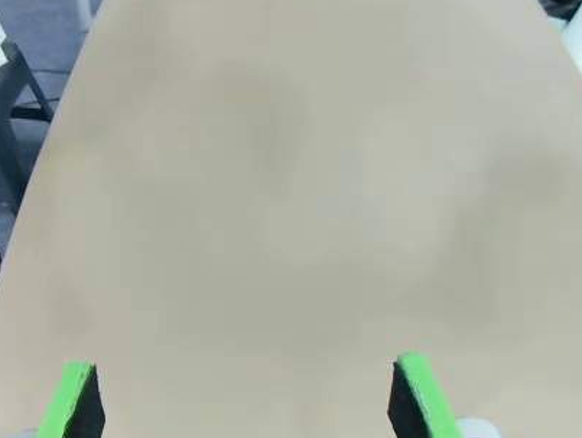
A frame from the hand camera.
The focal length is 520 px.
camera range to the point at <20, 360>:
12.4 inches
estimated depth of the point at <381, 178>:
17.3 inches
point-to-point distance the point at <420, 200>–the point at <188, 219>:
7.5 inches
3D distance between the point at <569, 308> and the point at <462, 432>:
13.6 inches
